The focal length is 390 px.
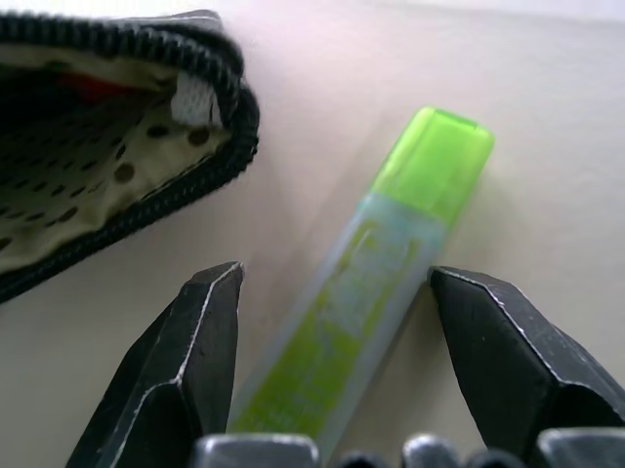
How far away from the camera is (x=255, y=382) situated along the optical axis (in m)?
0.093

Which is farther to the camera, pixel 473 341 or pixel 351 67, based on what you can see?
pixel 351 67

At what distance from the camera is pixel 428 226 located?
0.101 m

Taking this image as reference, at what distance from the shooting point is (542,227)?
4.26 inches

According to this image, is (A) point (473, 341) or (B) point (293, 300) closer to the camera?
(A) point (473, 341)

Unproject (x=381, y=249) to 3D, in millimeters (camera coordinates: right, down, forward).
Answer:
(19, 4, 100)

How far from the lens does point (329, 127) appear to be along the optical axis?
13.1 cm

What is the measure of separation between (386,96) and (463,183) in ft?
0.158

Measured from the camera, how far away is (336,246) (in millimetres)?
102

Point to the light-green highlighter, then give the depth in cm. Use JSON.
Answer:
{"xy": [391, 244], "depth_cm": 10.0}

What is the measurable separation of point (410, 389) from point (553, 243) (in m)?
0.057

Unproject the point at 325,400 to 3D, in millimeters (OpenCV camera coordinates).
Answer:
(4, 39, 89)

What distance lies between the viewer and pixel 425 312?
105 millimetres

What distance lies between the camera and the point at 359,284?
0.097 meters

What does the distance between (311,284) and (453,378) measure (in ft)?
0.141

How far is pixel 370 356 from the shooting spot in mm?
93

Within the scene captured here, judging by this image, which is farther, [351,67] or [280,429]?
[351,67]
